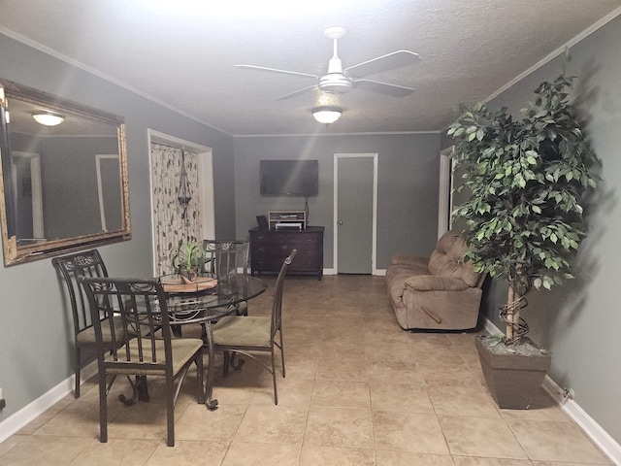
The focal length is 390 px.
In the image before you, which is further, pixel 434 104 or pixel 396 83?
pixel 434 104

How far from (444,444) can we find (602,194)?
1.64m

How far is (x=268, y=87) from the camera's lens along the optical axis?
342 centimetres

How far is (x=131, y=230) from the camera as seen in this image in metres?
3.46

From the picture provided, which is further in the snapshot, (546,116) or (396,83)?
(396,83)

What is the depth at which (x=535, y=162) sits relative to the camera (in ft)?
6.98

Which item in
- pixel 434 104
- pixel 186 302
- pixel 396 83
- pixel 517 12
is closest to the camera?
pixel 517 12

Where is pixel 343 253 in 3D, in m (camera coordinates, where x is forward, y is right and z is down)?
(6.54, 0.55, 0.35)

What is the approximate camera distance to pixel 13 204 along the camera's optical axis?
227 centimetres

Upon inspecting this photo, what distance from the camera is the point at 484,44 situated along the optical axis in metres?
2.45

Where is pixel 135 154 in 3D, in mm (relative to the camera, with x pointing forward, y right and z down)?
(3521, -1562, -697)

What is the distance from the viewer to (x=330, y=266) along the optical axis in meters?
6.59

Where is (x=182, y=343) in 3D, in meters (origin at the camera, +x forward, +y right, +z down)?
(2.46, -0.79, 0.69)

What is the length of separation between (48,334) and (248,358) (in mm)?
1461

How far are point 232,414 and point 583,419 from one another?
6.96 ft

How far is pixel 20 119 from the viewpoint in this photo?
7.62 feet

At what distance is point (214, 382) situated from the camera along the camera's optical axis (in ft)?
9.59

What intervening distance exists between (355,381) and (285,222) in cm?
356

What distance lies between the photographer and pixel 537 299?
2900 millimetres

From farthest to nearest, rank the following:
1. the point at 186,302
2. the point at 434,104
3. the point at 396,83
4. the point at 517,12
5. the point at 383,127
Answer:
the point at 383,127
the point at 434,104
the point at 396,83
the point at 186,302
the point at 517,12

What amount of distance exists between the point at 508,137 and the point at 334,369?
2082mm

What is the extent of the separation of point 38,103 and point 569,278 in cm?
334

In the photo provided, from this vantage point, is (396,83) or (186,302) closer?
(186,302)
